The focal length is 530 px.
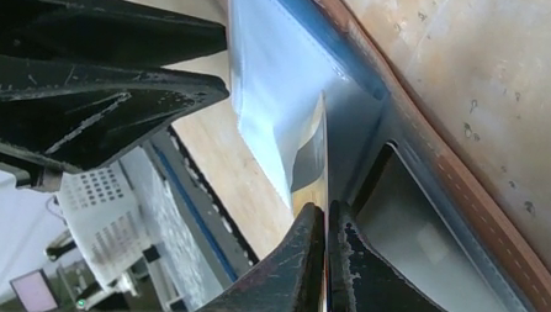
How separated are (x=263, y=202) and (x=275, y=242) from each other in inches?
0.98

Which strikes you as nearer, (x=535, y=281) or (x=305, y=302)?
(x=305, y=302)

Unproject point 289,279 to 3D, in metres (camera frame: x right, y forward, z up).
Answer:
(0.003, 0.091, -0.021)

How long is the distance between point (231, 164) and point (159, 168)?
239mm

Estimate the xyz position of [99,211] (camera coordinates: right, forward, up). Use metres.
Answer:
(-0.275, 0.889, -0.087)

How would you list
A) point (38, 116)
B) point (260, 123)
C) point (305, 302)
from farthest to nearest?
1. point (38, 116)
2. point (260, 123)
3. point (305, 302)

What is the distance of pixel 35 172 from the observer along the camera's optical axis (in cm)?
24.0

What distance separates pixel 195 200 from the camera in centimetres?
46.3

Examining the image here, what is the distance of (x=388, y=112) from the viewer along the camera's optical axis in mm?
132

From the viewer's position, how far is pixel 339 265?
97mm

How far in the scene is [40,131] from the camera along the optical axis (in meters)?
0.227

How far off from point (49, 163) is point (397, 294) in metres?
0.189

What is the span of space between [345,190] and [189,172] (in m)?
0.288

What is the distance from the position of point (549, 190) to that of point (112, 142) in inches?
7.36

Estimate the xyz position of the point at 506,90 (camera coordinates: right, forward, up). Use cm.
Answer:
(4.5, 9.9, 1.3)

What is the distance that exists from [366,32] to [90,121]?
0.135 metres

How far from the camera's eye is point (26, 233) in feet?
14.051

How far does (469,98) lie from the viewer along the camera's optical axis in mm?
109

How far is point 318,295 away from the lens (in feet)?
0.276

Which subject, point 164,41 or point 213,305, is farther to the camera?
point 164,41

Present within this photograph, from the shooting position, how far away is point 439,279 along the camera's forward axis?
0.140 meters

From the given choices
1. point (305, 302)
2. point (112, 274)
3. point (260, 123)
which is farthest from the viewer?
point (112, 274)
